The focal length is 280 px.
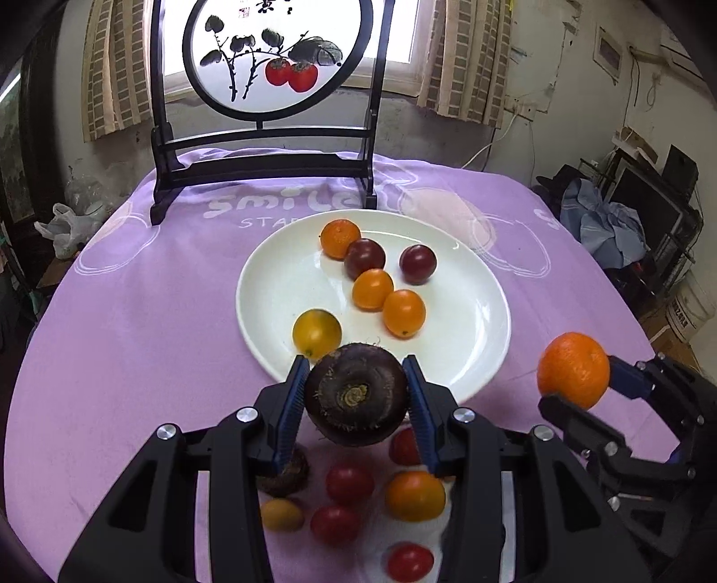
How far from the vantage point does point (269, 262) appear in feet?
0.885

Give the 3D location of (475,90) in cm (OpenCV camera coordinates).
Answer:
(40.5, -68.6, 66.7)

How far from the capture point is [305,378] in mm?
110

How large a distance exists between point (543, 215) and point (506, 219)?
140 millimetres

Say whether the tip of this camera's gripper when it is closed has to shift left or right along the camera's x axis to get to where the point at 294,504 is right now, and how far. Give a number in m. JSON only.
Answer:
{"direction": "left", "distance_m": 0.038}

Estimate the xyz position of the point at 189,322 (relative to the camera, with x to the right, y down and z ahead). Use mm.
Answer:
(-156, 25, 227)

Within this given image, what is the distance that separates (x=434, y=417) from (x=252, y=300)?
193mm

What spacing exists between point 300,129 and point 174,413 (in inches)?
15.41

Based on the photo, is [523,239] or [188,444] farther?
[523,239]

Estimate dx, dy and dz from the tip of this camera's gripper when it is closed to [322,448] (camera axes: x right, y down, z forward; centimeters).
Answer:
(-2.2, 7.3, 4.2)

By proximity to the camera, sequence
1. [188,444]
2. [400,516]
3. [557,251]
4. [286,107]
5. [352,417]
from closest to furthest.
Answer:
[188,444]
[352,417]
[400,516]
[286,107]
[557,251]

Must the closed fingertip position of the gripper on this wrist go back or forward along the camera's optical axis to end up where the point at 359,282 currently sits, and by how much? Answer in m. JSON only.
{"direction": "forward", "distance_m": 0.114}

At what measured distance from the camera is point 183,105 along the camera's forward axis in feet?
2.284

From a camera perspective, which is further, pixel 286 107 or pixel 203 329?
pixel 286 107

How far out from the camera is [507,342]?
20.7 centimetres

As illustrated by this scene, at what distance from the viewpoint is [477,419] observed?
0.074 m

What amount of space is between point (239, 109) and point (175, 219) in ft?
0.637

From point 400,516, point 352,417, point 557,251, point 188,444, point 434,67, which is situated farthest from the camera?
point 434,67

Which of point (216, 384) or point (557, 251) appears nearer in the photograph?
point (216, 384)

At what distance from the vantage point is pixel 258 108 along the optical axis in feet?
1.047

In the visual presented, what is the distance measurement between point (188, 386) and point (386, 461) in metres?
0.164

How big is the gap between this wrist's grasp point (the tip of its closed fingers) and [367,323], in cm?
12.0

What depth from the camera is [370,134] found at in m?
0.366

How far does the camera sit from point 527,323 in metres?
0.275

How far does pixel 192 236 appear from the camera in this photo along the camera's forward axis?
0.309 metres

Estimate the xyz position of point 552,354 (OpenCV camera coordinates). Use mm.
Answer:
(102, 30, 113)

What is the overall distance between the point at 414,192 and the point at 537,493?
0.455 m
